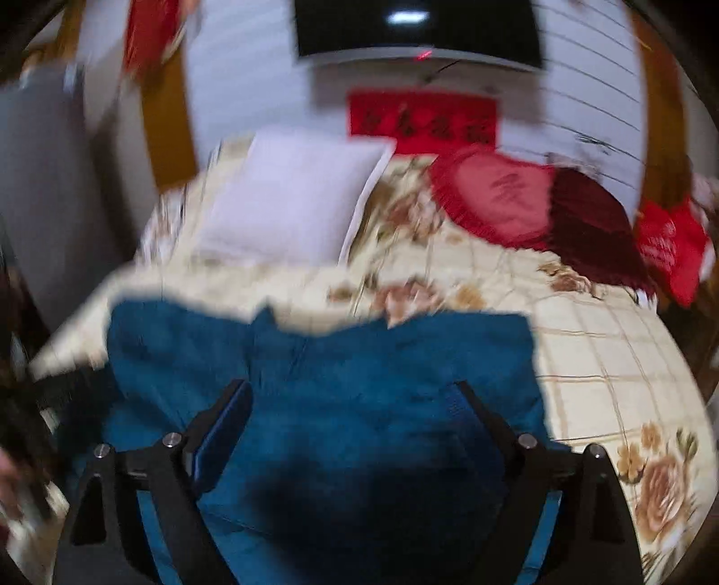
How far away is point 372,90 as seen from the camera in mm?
657

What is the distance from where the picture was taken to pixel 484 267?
1.859 ft

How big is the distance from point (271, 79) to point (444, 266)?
0.841 meters

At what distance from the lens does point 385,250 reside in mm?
644

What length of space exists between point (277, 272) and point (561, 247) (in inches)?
29.18

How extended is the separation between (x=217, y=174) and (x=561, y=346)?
0.908 m

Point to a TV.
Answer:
(417, 32)

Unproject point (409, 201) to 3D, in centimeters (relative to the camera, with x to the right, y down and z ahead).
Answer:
(17.4, -29.6, 72.0)

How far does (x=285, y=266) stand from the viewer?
1.828 ft

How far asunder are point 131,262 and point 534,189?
1.956 metres

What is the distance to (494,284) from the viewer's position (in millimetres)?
452

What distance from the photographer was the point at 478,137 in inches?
26.24

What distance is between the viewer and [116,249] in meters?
1.093

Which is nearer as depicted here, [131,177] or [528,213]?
[528,213]

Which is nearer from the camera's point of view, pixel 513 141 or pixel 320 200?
pixel 320 200

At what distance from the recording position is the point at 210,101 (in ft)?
2.446

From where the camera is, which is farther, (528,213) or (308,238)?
(528,213)

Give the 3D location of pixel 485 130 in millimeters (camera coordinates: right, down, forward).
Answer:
(428, -547, 645)
